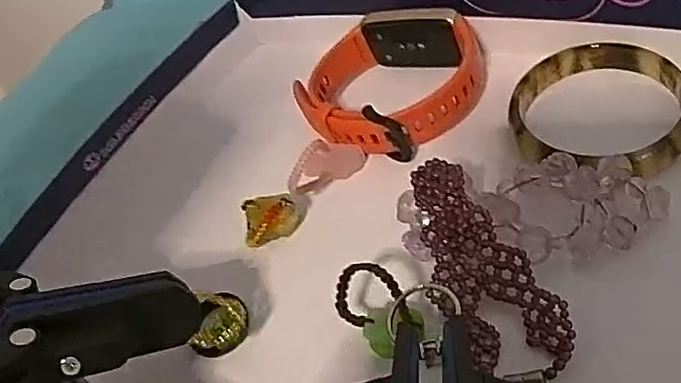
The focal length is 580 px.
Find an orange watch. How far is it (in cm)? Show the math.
Pixel: (392, 38)
Endpoints: (333, 142), (464, 21)
Apparent span = √((464 - 333)² + (142 - 21)²) = 178 px
True span ≈ 6.5 cm
Depth = focal length × true span / apparent span = 580 × 6.5 / 178 = 21.2 cm
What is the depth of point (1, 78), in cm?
104.9
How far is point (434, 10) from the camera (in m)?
0.210
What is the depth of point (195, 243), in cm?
20.1
